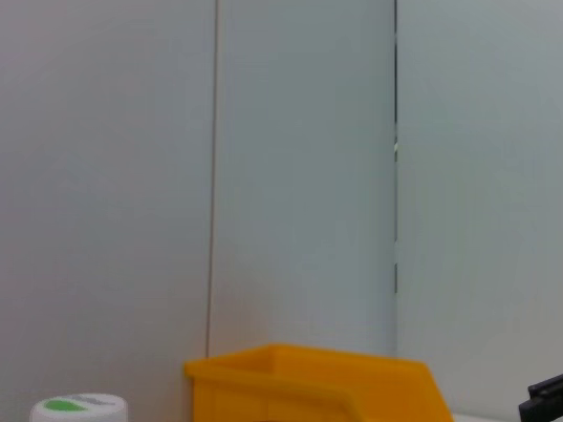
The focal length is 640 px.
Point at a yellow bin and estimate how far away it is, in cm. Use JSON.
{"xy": [276, 382], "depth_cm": 53.3}
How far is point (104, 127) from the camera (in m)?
0.528
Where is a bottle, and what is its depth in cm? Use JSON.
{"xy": [78, 406], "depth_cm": 21.7}
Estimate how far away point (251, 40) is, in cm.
69.9
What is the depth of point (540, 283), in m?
0.860
